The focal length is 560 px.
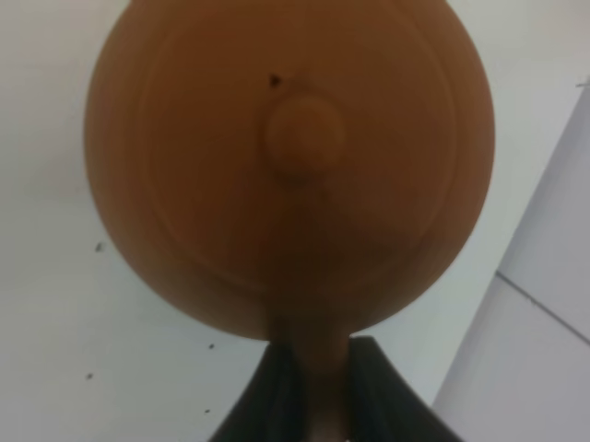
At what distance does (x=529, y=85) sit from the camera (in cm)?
36.1

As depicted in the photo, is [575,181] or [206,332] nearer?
[206,332]

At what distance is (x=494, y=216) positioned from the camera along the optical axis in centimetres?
42.6

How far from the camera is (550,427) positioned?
483mm

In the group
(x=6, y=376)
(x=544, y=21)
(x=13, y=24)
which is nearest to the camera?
(x=13, y=24)

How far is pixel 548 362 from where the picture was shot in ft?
1.57

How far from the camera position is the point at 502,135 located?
0.37 m

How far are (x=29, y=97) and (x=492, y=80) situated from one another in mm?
255

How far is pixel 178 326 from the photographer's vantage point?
0.29 metres

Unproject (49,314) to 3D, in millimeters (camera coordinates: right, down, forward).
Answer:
(-106, 39, 242)

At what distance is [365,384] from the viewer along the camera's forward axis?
9.4cm

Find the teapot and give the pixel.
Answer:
(290, 166)

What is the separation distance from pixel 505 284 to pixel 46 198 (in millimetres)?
403

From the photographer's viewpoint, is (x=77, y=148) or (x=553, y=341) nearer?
(x=77, y=148)

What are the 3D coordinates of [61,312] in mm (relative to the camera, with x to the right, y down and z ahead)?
(-102, 39, 245)

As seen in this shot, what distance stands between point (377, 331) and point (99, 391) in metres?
0.20

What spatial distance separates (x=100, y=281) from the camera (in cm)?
24.8

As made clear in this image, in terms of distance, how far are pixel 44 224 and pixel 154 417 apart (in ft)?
0.49
